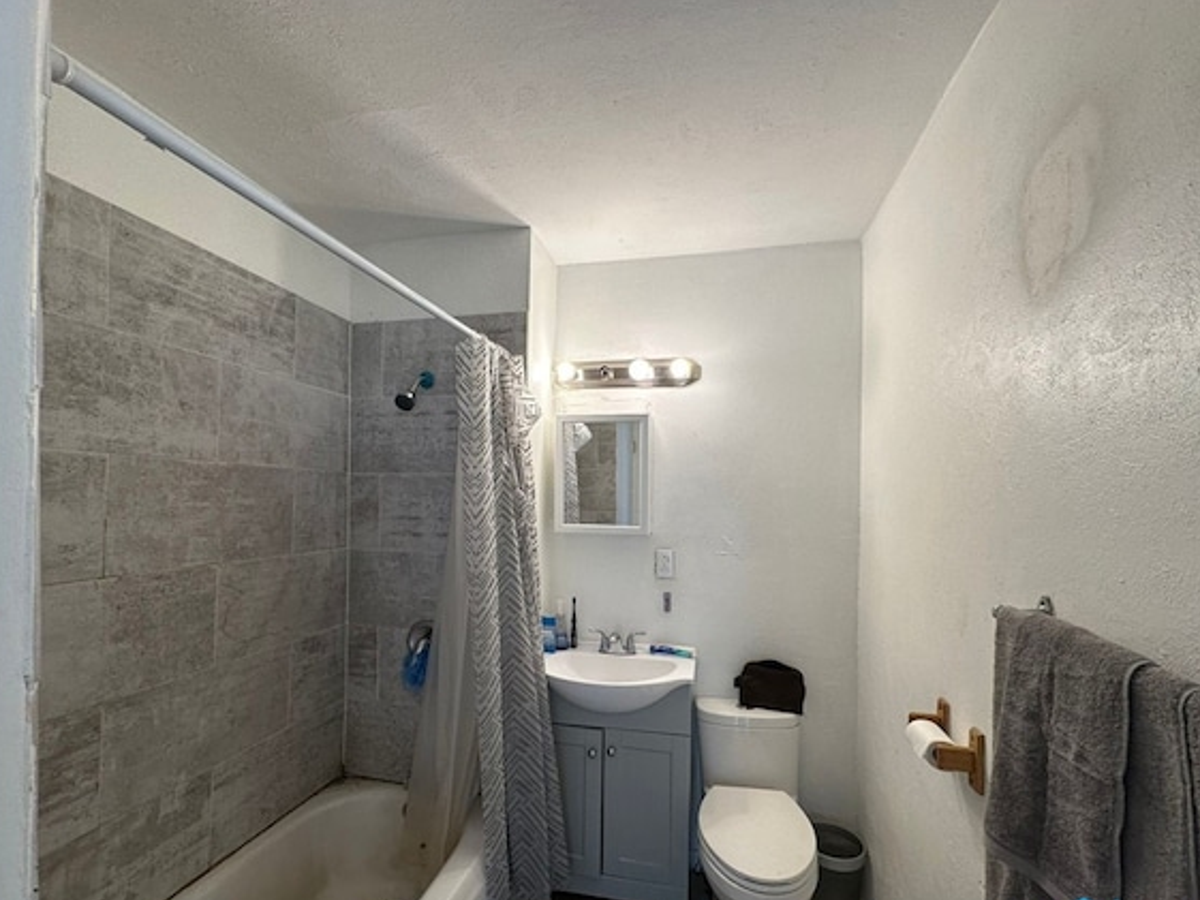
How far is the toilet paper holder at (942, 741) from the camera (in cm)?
105.3
